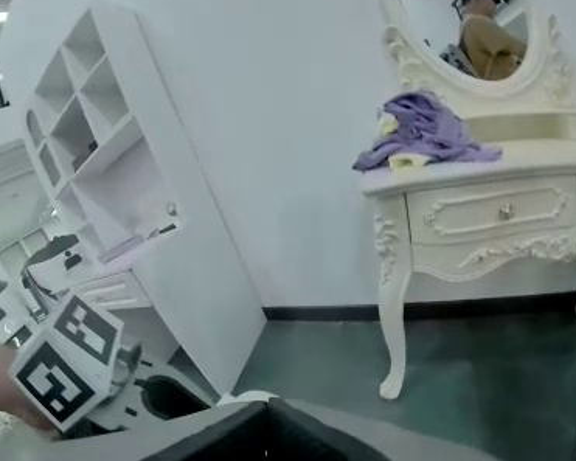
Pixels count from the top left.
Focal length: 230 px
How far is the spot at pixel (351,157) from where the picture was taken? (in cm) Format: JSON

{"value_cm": 89.6}

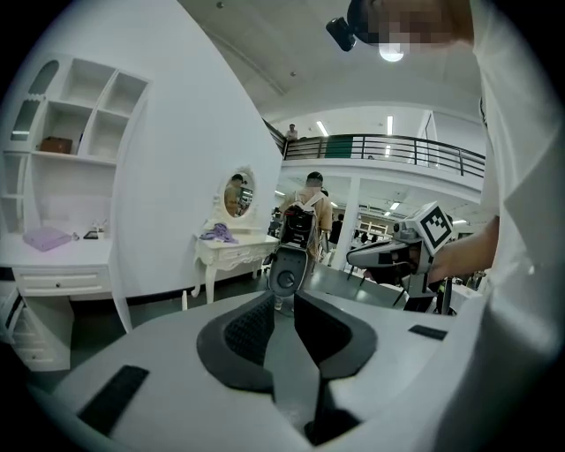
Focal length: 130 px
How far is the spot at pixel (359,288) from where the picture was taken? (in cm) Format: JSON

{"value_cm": 235.3}

